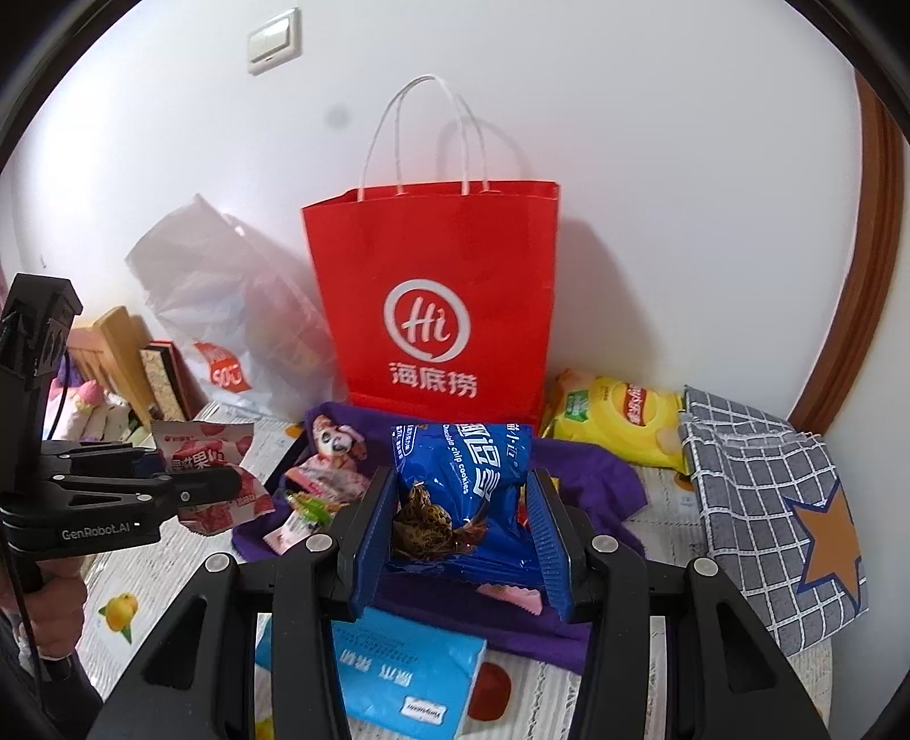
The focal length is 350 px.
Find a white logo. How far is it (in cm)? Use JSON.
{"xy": [427, 322], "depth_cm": 31.3}
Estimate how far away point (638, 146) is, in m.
0.26
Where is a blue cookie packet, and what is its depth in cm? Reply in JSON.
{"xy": [459, 522], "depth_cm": 10.1}
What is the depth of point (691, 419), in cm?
33.6
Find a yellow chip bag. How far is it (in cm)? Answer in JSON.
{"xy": [630, 420], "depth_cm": 36.1}
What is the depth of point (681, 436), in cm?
32.5
